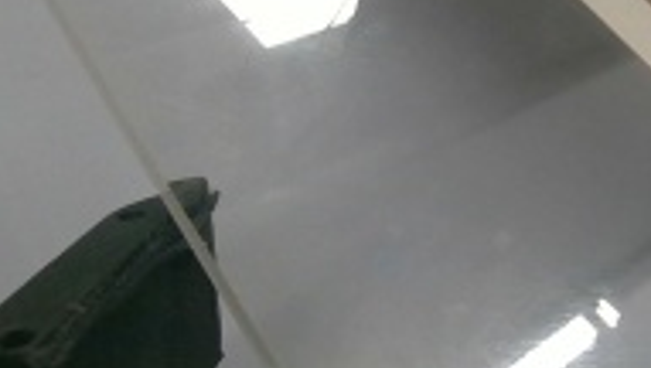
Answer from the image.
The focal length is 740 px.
**Question:** From this vantage point, how far off is the point at [376, 233]?
**Answer:** It's 150 mm away.

**Question:** How far into the scene is the point at [604, 117], counting from the camera?
**Answer:** Its depth is about 179 mm.

**Question:** I need to know if the point at [577, 270] is closer than 300 mm to the camera.
**Answer:** Yes.

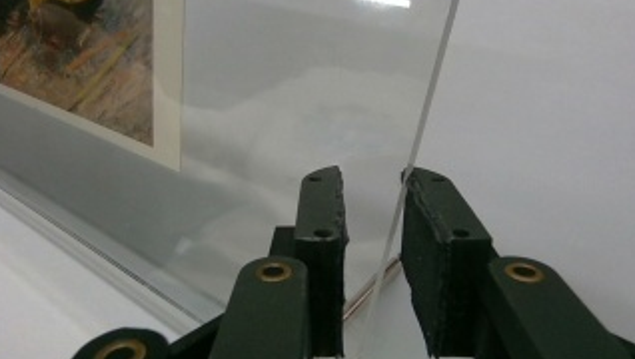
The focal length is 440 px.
**Question:** From this vantage point, how far off is the point at [438, 140]?
**Answer:** It's 224 mm away.

**Question:** How far into the scene is the point at [48, 250], counting from the camera?
**Answer:** Its depth is about 217 mm.

**Question:** I need to know if the point at [170, 280] is closer than 300 mm to the camera.
**Answer:** Yes.

